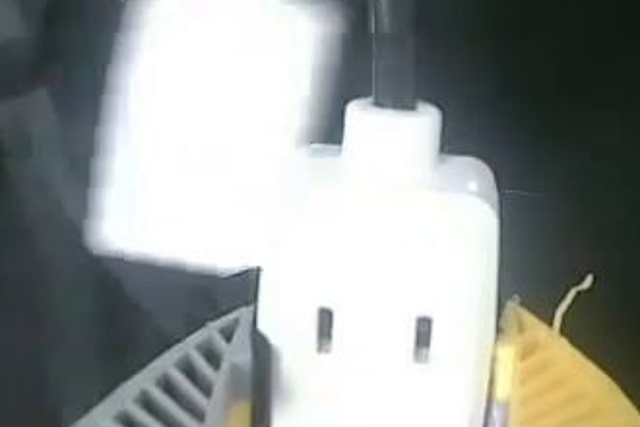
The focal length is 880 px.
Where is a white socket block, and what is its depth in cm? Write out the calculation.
Pixel: (379, 272)
Opposite edges: (258, 301), (496, 325)
Size in the image = √((496 − 258)² + (325 − 301)²) = 239 px
Physical size ≈ 3.3 cm
Depth = focal length × physical size / size in the image = 880 × 3.3 / 239 = 12.2 cm
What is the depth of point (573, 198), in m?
0.18
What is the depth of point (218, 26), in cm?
14.8
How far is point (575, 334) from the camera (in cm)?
19.4
